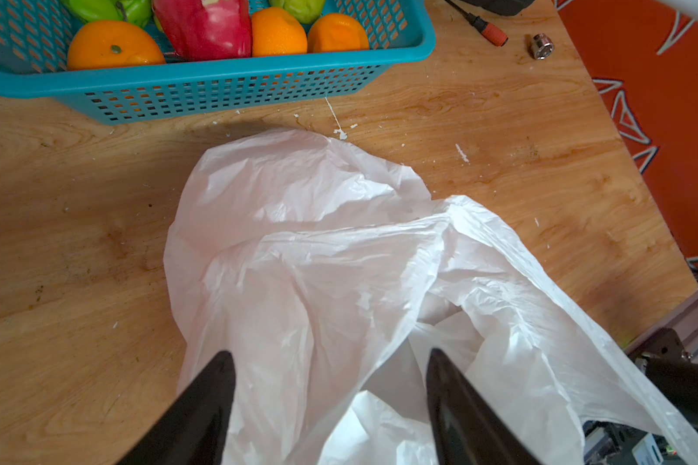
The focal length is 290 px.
**Panning which way, left or right, would be a mistake if you want the teal basket at (9, 28) centred in the shot?**
right

**With x increasing rightward, is the step dx from the teal basket at (9, 28) to the image centre positive?**
yes

